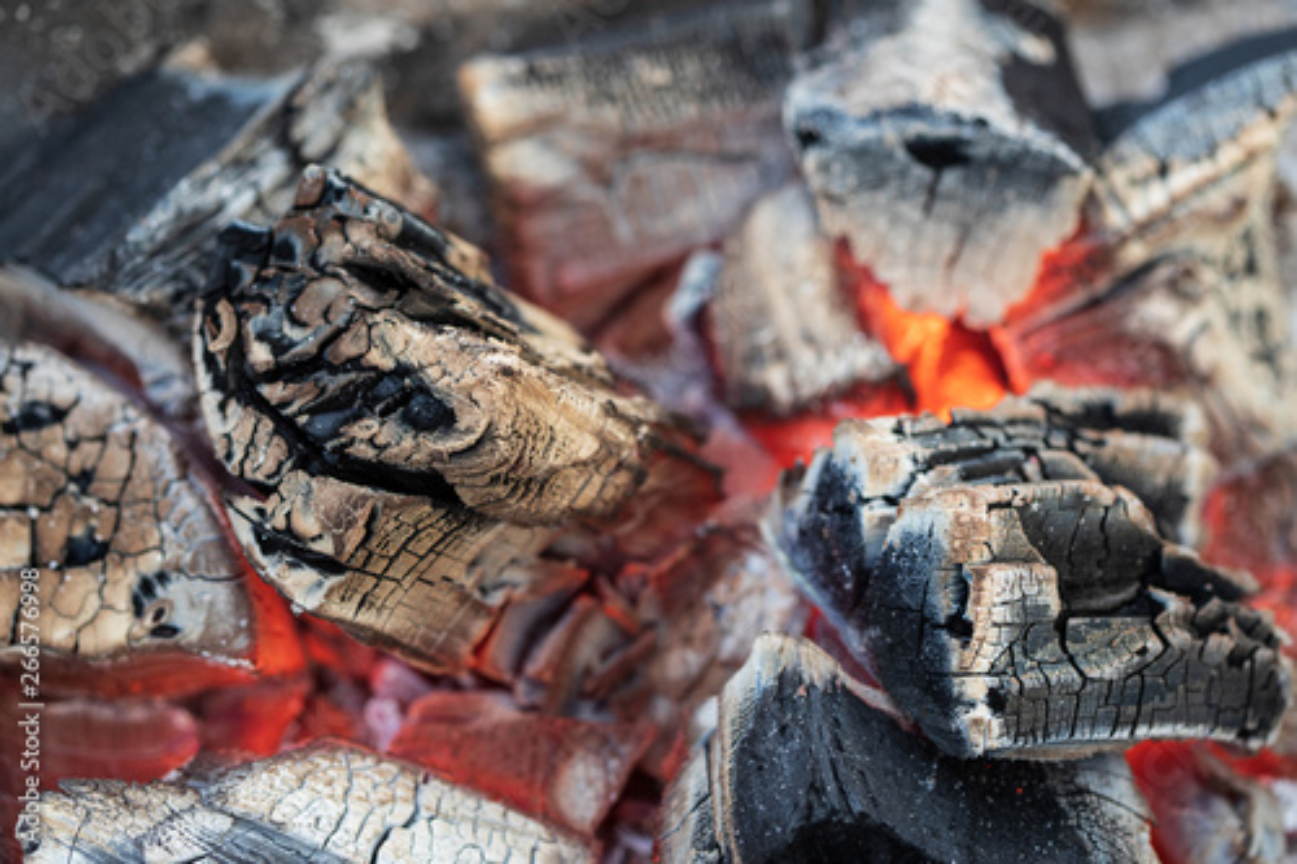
How much is the width of the burnt log at column 418, row 429?
A. 12 centimeters
B. 7 centimeters
Answer:
B.
What's the distance from my viewpoint to the burnt log at column 418, row 429?
A. 43 centimeters
B. 22 centimeters
Answer:
B.
For this image, determine the depth of the burning charcoal at column 291, row 816.
A. 23 centimeters
B. 39 centimeters
C. 64 centimeters
Answer:
A.
